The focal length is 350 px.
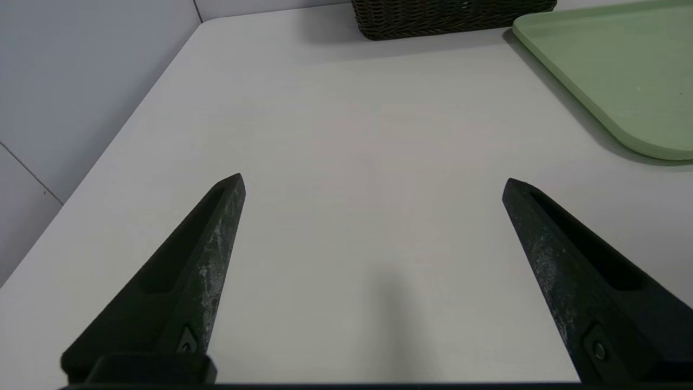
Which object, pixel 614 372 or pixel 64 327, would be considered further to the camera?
pixel 64 327

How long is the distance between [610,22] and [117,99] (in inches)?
22.12

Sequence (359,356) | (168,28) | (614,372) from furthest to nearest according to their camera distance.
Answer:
(168,28)
(359,356)
(614,372)

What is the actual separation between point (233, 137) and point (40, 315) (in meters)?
0.184

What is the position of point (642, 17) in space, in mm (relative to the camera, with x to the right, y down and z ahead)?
(344, -209, 402)

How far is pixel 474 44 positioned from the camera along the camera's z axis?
397 millimetres

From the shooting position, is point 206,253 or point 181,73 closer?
point 206,253

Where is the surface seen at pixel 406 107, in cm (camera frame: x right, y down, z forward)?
(5.6, -8.2, 31.9)

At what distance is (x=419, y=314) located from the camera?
0.181 meters

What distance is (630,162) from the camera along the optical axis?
242mm

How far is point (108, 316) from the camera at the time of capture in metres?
0.066

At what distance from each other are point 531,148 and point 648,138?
84 millimetres

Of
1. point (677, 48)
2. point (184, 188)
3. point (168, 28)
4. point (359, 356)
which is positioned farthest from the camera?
point (168, 28)

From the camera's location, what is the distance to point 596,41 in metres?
0.373

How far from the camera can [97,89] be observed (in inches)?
13.45

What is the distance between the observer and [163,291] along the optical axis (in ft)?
0.242

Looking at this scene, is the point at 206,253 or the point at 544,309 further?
the point at 544,309

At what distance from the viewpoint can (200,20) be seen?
0.565m

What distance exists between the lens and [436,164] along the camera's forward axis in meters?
0.261

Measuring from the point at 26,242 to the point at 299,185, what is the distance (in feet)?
0.703

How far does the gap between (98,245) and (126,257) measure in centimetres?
2.8

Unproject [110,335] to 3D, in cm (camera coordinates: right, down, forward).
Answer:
(-4.3, 2.5, 6.3)

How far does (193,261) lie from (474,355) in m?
0.140
